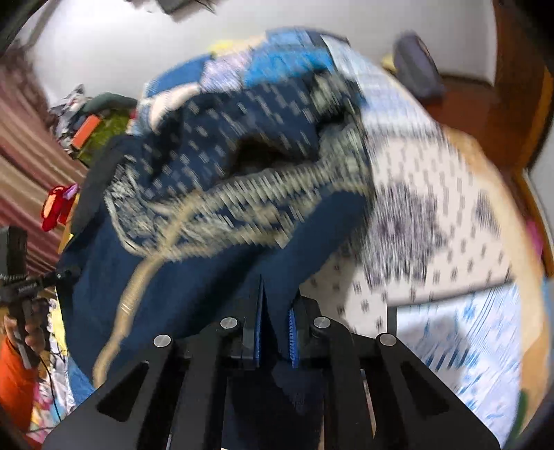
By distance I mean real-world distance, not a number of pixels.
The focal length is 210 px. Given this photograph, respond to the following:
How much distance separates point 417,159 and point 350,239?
0.13 metres

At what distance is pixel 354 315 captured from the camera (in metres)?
0.13

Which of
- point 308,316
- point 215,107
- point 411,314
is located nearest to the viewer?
point 308,316

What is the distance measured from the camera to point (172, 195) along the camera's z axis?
0.25 metres

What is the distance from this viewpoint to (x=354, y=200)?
0.488 feet

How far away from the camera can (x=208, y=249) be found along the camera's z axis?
7.18 inches

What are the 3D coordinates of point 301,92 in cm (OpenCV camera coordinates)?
(4.0, -17.3, 22.6)

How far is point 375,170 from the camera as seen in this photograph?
0.638ft

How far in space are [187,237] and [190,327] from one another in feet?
0.30

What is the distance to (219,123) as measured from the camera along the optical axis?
244mm

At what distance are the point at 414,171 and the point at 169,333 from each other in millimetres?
265

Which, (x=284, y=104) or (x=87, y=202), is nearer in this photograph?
(x=284, y=104)

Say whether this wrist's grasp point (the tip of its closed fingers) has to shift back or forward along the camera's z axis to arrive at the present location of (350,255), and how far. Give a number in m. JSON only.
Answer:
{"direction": "forward", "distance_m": 0.030}

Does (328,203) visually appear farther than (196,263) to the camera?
No

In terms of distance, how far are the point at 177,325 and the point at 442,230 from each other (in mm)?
227

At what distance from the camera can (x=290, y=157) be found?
0.716 feet

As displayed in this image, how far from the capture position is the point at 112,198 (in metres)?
0.30

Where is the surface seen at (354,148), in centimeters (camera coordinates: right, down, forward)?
(8.9, -8.6, 20.1)

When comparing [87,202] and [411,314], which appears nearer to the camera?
[411,314]

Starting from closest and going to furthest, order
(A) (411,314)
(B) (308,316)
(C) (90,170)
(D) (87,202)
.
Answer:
(B) (308,316) → (A) (411,314) → (D) (87,202) → (C) (90,170)

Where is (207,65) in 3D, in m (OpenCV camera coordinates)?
(-0.208, -0.550, 0.534)

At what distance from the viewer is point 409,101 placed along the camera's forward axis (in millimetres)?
285

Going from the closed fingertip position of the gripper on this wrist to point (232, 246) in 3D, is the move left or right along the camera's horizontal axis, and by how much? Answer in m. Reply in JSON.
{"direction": "left", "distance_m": 0.033}

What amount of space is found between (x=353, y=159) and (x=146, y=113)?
0.64 meters

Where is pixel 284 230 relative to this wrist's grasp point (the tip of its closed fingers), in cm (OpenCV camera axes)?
(1.1, -3.6, 5.3)

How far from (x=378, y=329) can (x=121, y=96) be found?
1960 millimetres

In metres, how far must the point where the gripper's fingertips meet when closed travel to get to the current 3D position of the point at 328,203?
0.07
